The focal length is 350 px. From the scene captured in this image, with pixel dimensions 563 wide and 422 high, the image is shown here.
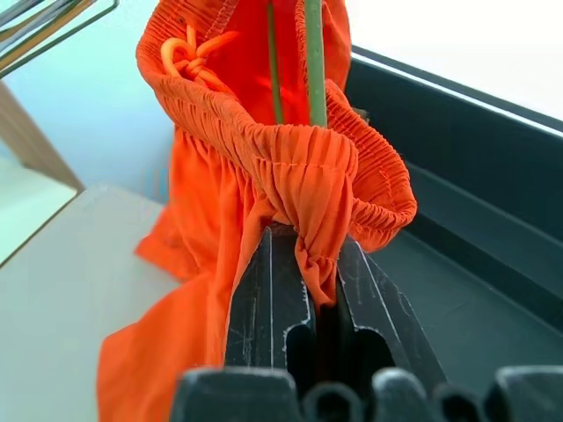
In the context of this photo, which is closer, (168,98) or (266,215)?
(266,215)

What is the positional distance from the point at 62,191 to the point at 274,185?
0.511 metres

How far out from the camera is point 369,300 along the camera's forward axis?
0.062 m

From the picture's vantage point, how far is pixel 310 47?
76 millimetres

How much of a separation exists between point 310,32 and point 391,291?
0.057 metres

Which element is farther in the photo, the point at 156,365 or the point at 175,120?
the point at 156,365

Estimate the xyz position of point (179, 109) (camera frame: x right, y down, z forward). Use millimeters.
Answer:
(-32, -33, 114)

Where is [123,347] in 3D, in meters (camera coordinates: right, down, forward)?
(-0.138, 0.124, 0.309)

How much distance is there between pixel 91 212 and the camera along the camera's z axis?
17.59 inches

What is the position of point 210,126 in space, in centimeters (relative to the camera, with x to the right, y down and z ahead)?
(-1.9, -2.5, 10.1)

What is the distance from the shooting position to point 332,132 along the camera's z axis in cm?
6.7

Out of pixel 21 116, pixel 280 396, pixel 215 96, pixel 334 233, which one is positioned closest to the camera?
pixel 280 396

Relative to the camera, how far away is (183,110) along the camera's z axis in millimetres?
112

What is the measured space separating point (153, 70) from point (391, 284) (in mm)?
106

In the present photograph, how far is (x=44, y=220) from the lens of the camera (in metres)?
0.448

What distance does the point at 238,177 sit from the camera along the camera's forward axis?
0.111m

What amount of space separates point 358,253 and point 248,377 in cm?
3.4

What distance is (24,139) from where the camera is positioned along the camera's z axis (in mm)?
467

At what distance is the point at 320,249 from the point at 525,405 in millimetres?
37

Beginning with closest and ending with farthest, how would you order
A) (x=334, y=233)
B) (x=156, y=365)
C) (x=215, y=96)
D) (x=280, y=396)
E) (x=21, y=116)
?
(x=280, y=396) < (x=334, y=233) < (x=215, y=96) < (x=156, y=365) < (x=21, y=116)

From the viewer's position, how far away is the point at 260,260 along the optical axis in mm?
67

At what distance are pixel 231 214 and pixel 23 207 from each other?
483 millimetres

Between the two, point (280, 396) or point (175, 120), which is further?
point (175, 120)
